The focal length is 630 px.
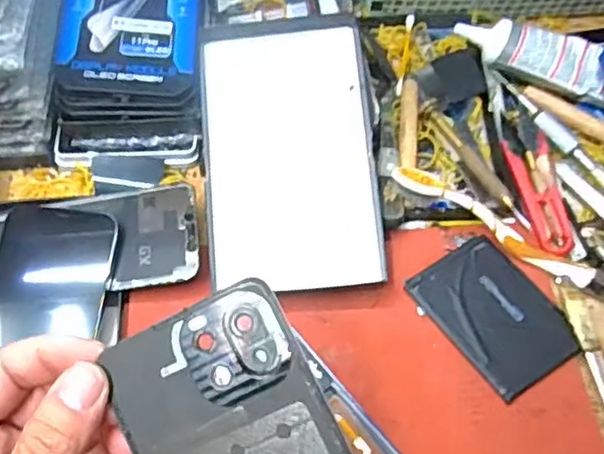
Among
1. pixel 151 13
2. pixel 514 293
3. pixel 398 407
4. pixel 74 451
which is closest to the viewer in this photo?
pixel 74 451

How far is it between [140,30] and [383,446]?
0.985 feet

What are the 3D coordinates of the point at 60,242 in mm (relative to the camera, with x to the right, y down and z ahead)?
(-144, 9, 361)

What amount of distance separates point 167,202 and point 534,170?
229mm

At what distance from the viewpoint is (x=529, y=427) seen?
1.143 ft

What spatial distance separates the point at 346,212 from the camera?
1.305ft

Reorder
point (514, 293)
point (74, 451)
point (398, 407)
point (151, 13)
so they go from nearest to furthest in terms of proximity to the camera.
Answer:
point (74, 451) < point (398, 407) < point (514, 293) < point (151, 13)

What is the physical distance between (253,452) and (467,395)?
0.178 meters

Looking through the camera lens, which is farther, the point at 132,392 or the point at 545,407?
the point at 545,407

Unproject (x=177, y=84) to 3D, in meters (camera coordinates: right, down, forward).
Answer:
(-0.082, -0.092, 0.410)

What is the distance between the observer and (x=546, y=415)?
35.3cm

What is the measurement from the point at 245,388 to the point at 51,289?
0.185m

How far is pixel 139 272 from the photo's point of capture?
36.6 cm

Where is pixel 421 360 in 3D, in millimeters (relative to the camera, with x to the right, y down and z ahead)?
(66, 76, 364)

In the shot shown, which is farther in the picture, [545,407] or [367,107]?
[367,107]

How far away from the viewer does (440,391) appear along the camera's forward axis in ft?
1.165

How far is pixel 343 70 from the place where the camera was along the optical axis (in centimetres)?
42.0

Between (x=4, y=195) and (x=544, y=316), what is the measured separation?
348mm

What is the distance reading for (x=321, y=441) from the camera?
21.0 cm

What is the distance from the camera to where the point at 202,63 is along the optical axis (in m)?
0.412

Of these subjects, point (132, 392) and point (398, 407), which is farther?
point (398, 407)

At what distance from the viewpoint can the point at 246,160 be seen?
1.332 ft

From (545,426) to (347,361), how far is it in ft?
0.353
